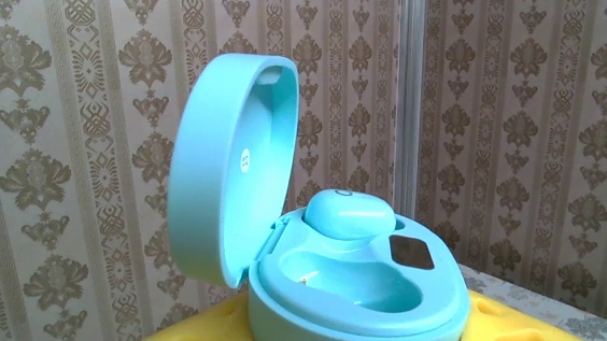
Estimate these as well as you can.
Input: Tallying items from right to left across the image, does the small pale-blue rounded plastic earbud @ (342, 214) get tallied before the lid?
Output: Yes.
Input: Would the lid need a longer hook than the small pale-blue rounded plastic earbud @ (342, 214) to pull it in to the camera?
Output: No.
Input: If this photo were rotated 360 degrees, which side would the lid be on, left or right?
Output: Left.
